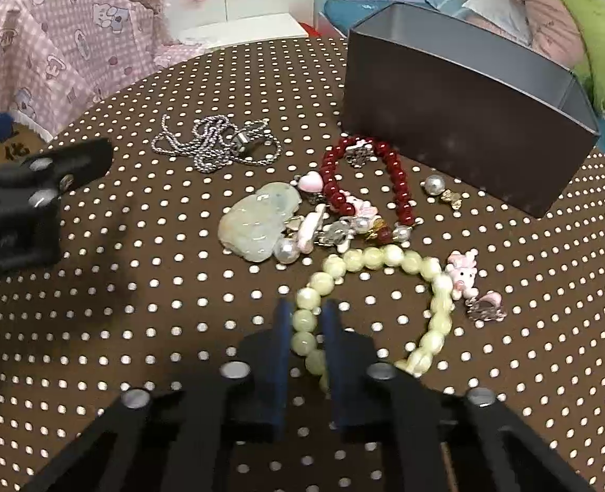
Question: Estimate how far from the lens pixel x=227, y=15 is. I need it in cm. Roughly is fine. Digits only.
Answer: 107

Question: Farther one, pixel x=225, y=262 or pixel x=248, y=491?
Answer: pixel x=225, y=262

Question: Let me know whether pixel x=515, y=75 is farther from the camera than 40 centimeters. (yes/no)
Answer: no

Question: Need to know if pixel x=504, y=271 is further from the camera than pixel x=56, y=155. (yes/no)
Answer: yes

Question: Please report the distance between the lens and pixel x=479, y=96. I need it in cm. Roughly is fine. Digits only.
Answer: 13

